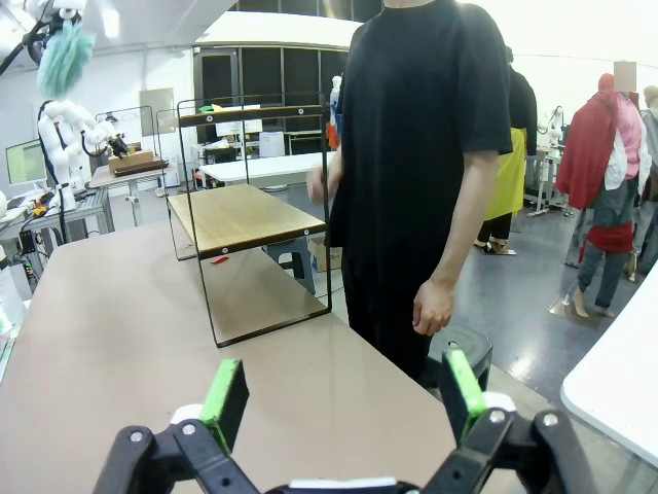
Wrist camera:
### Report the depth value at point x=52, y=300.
27 inches.

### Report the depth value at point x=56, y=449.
13 inches.

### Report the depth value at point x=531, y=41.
169 inches.

